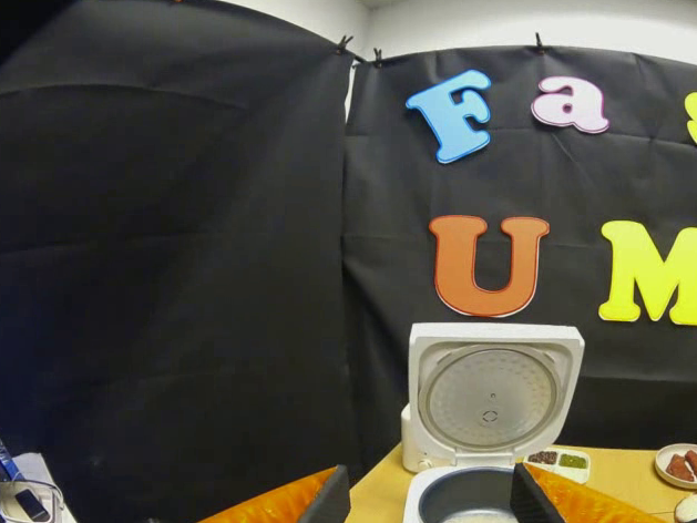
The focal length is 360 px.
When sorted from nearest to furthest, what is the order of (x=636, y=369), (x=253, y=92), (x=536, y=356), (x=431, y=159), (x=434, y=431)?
1. (x=536, y=356)
2. (x=434, y=431)
3. (x=636, y=369)
4. (x=253, y=92)
5. (x=431, y=159)

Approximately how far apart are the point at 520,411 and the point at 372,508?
32.2 centimetres

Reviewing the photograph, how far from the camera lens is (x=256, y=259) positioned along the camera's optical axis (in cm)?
81.0

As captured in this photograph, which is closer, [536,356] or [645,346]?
[536,356]

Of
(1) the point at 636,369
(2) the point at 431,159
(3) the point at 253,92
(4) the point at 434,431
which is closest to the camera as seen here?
(4) the point at 434,431

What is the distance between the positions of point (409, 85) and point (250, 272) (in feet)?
2.531

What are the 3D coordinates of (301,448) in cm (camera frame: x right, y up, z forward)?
(-15.3, -54.1, 81.2)

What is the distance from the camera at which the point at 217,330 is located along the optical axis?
0.736 meters

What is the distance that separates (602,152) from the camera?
700 mm

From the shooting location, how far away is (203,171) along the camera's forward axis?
0.729 meters

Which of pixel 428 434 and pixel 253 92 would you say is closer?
pixel 428 434

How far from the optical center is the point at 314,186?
92.4 centimetres

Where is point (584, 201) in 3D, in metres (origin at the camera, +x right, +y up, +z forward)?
(0.562, 0.196, 0.722)

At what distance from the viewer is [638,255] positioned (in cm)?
63.9

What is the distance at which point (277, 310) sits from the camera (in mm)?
833

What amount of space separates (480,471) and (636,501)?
330 mm

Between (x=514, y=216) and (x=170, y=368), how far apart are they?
89.4cm

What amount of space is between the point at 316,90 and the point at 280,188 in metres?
0.368

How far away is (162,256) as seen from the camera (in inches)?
26.48

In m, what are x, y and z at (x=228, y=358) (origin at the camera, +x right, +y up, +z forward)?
(-0.280, -0.230, 0.741)

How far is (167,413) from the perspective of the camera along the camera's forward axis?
24.77 inches

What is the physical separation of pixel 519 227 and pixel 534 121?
35.4cm

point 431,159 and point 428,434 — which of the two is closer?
point 428,434
